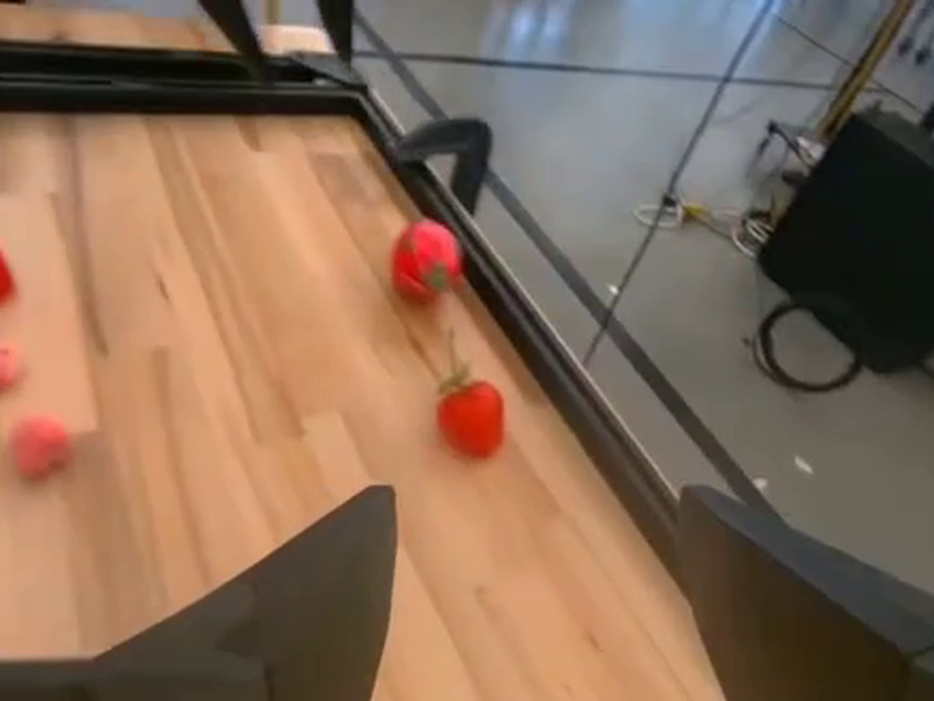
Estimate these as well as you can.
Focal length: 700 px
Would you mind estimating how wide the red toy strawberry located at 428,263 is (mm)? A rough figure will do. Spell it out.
forty-three millimetres
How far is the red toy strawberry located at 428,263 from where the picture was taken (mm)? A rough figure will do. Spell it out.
four hundred forty-six millimetres
